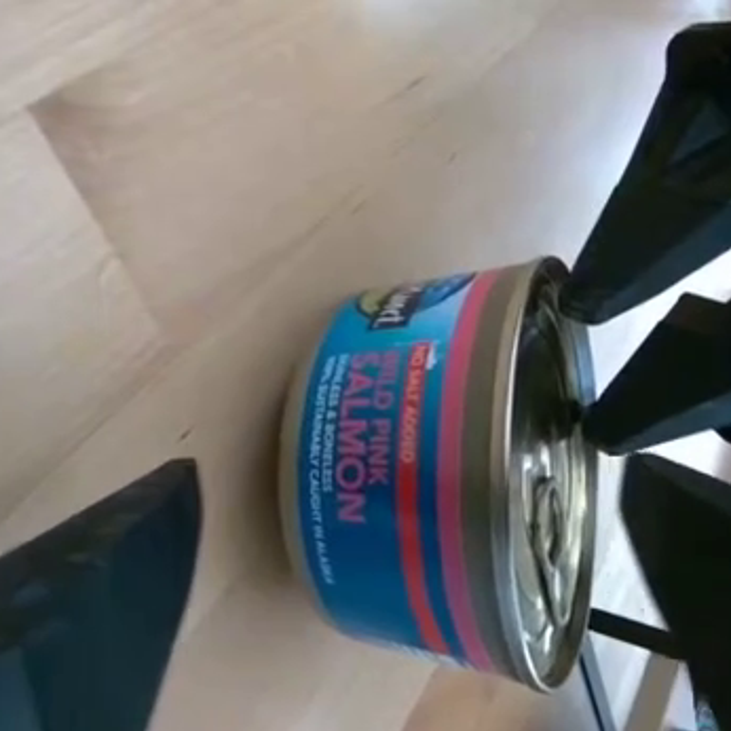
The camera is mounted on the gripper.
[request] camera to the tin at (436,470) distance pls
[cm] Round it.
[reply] Close to 12 cm.
